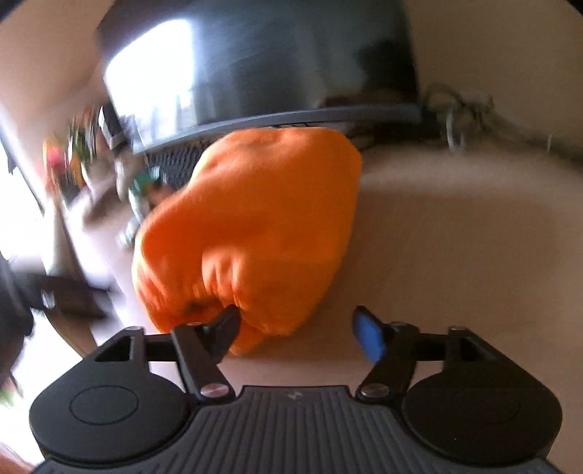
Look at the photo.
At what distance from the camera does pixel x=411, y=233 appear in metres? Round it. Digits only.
0.23
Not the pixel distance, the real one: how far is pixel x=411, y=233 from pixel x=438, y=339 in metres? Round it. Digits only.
0.16
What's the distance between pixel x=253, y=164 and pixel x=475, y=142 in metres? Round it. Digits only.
0.33
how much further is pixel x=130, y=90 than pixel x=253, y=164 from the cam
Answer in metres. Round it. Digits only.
0.28
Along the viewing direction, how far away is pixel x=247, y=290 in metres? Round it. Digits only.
0.14
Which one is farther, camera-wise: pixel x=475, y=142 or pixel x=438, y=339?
pixel x=475, y=142
